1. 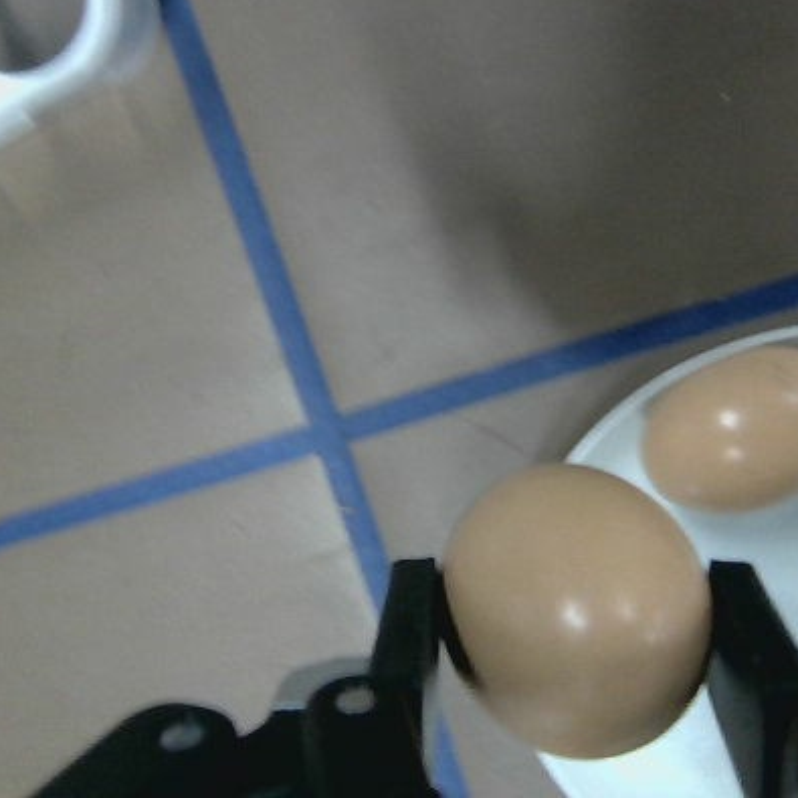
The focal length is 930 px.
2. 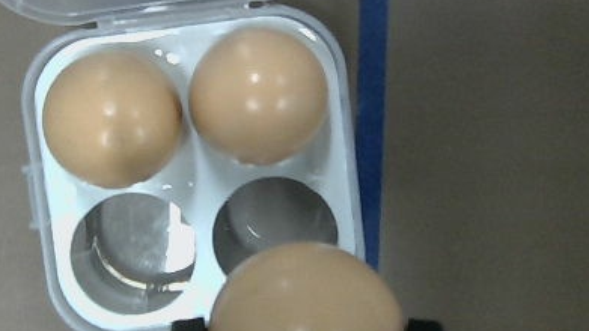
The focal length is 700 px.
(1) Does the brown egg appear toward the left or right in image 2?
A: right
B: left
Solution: B
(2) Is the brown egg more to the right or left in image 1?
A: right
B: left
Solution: A
